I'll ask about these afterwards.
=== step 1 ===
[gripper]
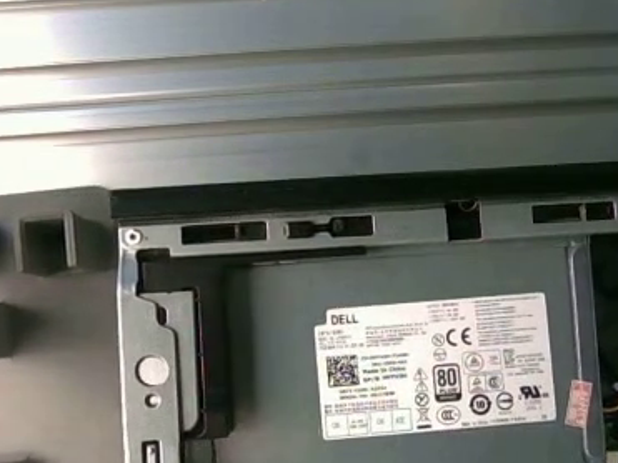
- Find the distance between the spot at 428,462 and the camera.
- 20.9 cm
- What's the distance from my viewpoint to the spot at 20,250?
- 33.0 cm
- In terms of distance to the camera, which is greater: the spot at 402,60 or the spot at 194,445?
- the spot at 402,60
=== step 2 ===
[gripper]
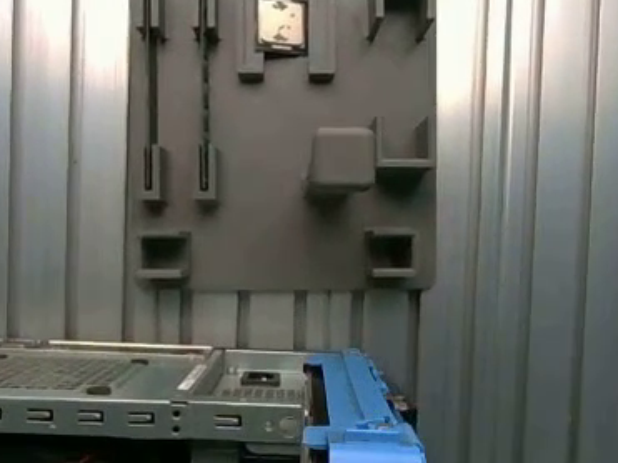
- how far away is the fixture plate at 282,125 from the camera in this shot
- 45.4 cm
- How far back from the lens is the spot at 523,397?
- 45.9 cm
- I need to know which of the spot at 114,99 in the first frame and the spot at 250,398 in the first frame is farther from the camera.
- the spot at 114,99 in the first frame
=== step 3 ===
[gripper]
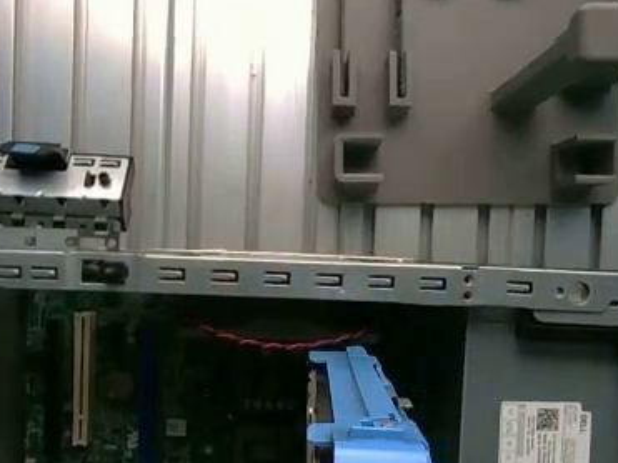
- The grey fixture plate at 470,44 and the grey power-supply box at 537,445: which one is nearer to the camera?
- the grey power-supply box
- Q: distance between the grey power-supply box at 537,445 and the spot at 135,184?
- 30.2 cm
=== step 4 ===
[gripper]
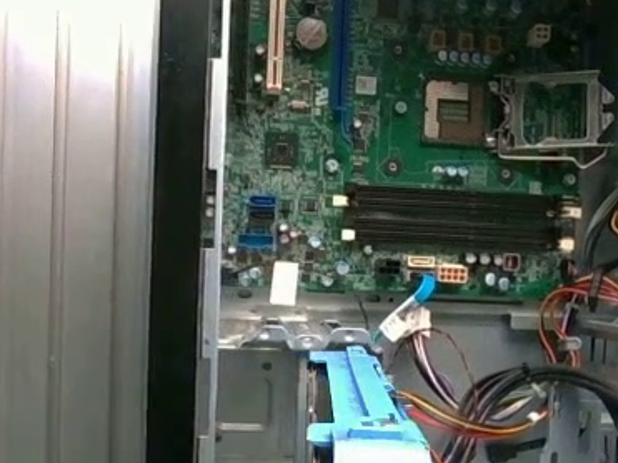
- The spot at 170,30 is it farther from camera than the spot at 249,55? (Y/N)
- N
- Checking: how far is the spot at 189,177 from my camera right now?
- 26.0 cm
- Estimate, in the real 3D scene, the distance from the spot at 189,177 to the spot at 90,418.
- 23.8 cm
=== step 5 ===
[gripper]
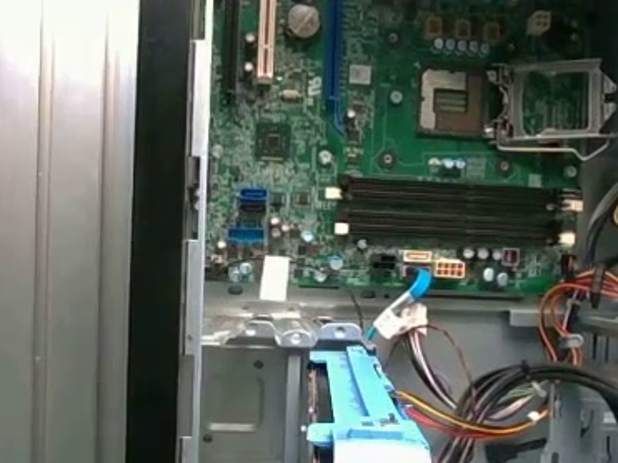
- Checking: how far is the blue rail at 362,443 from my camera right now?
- 12.3 cm
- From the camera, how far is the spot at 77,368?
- 41.3 cm
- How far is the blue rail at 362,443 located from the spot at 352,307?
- 29.3 cm
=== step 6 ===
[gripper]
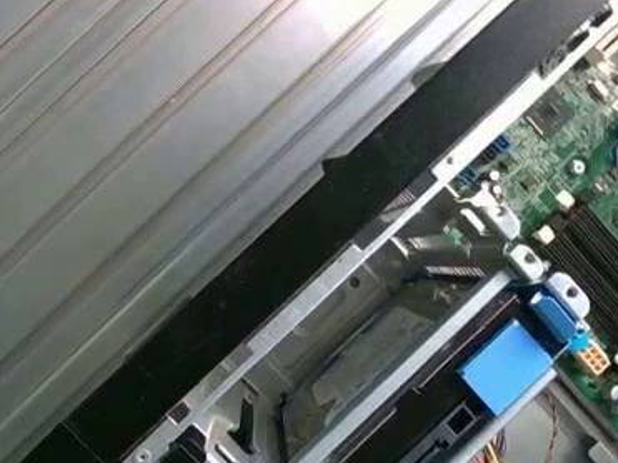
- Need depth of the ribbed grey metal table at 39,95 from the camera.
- 35.9 cm
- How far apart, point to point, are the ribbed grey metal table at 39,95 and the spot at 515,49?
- 26.2 cm
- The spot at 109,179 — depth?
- 36.0 cm
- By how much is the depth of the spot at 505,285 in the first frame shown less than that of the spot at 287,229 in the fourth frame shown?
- 19.5 cm
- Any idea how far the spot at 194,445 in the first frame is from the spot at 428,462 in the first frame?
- 7.6 cm
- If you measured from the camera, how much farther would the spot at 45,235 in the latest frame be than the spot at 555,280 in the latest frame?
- 14.8 cm
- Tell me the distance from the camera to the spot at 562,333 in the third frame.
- 29.2 cm
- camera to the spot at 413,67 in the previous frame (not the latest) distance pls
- 41.5 cm
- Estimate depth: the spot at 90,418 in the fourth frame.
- 42.4 cm
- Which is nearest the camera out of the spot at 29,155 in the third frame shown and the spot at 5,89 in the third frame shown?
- the spot at 29,155 in the third frame shown
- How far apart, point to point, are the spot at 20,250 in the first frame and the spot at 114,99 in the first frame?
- 10.7 cm
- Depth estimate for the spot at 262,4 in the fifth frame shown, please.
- 39.9 cm
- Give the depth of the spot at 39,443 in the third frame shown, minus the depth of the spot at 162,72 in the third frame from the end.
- 16.2 cm
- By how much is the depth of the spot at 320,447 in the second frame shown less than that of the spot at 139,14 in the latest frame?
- 23.9 cm
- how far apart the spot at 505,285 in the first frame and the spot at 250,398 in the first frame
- 9.2 cm
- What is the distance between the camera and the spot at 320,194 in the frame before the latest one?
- 40.7 cm
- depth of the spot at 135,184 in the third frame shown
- 45.1 cm
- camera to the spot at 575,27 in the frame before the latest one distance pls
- 42.1 cm
